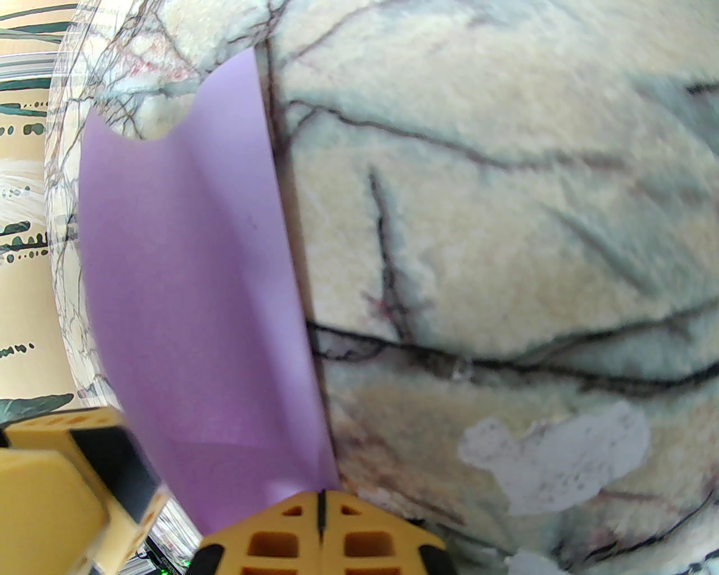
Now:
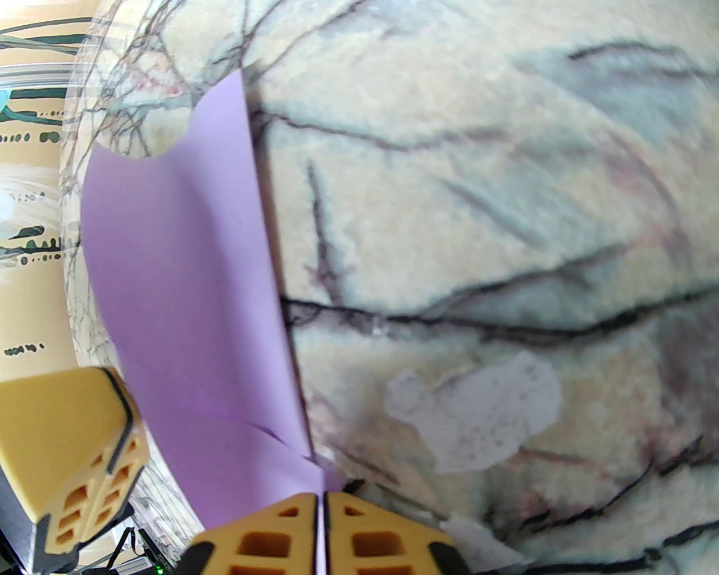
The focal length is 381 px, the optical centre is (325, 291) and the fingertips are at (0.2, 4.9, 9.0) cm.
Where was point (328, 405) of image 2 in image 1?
[386, 448]
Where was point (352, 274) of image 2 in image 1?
[429, 309]
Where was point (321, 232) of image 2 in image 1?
[387, 256]
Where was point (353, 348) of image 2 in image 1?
[424, 391]
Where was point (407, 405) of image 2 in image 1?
[486, 452]
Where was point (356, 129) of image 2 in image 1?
[439, 134]
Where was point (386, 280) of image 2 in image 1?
[473, 319]
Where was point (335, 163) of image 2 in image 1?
[409, 173]
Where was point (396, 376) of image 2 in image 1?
[476, 423]
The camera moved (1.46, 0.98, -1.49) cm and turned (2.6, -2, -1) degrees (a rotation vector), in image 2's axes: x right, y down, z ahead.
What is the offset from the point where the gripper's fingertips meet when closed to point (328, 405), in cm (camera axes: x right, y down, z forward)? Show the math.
In image 1: (386, 448)
Lens distortion: small
Without the rotation = (386, 448) rotated by (-2.6, 2, 1) degrees = (398, 471)
Shift in x = 398 - 328 = 70 px
Pixels from centre = 398 - 325 = 73 px
Depth = (focal length × move right - pixels from centre × move ahead) / shift = (381 × 1.46 - 73 × (-1.49)) / 70 = (556.26 - (-108.77)) / 70 = 665.03 / 70 = 9.5 cm
Right of the camera ≈ 0.1 cm
Down from the camera ≈ 3.0 cm
From the fingertips = (right, down, depth) - fingertips = (0.1, 3.0, 9.5) - (0.2, 4.9, 9.0) = (-0.1, -1.9, 0.5) cm
Would the fingertips close on that exact spot? maybe
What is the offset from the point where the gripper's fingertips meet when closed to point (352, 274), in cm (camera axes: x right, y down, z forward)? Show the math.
In image 1: (429, 309)
Lens distortion: small
Without the rotation = (429, 309) rotated by (-2.6, 2, 1) degrees = (443, 329)
Shift in x = 443 - 352 = 91 px
Pixels from centre = 443 - 325 = 118 px
Depth = (focal length × move right - pixels from centre × move ahead) / shift = (381 × 1.46 - 118 × (-1.49)) / 91 = (556.26 - (-175.82)) / 91 = 732.08 / 91 = 8.0 cm
Right of the camera = (x - centre x) × depth / focal length = (352 - 325) × 8.0 / 381 = 0.6 cm
Down from the camera = (y - centre y) × depth / focal length = (274 - 291) × 8.0 / 381 = -0.4 cm
From the fingertips = (right, down, depth) - fingertips = (0.6, -0.4, 8.0) - (0.2, 4.9, 9.0) = (0.4, -5.3, -1.0) cm
Would the fingertips close on that exact spot? no
